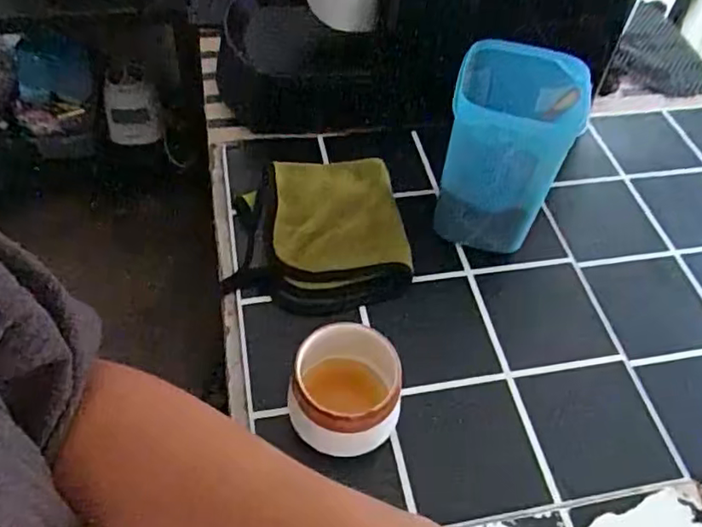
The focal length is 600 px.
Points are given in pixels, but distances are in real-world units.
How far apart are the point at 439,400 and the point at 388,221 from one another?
0.530 feet

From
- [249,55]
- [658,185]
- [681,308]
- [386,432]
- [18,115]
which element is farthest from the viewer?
[18,115]

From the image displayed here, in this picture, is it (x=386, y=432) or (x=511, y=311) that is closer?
(x=386, y=432)

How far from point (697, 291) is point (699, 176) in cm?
16.8

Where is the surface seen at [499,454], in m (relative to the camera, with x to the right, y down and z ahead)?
(0.111, 0.143, 0.447)

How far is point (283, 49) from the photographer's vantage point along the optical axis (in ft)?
2.153

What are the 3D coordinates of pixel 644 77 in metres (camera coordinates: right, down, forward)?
(0.362, -0.229, 0.739)

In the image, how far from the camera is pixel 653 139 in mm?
675

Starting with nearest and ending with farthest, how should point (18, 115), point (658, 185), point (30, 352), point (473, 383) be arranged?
1. point (30, 352)
2. point (473, 383)
3. point (658, 185)
4. point (18, 115)

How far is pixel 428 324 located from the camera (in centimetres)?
48.8

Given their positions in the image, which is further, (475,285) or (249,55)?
(249,55)

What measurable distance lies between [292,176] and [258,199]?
1.58 inches

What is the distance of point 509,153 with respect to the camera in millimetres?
475

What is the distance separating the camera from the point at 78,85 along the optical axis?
1.716 m

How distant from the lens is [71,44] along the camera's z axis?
1.621m

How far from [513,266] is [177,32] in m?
1.248

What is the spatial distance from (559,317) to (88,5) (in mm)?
1501

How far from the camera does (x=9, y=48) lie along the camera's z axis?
1581 millimetres

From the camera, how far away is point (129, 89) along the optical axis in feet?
5.525

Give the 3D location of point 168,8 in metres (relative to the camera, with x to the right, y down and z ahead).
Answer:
(-0.435, -0.608, 1.428)

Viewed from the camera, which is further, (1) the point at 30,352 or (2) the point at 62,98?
(2) the point at 62,98

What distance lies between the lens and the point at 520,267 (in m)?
0.534

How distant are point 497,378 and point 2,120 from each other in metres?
1.782
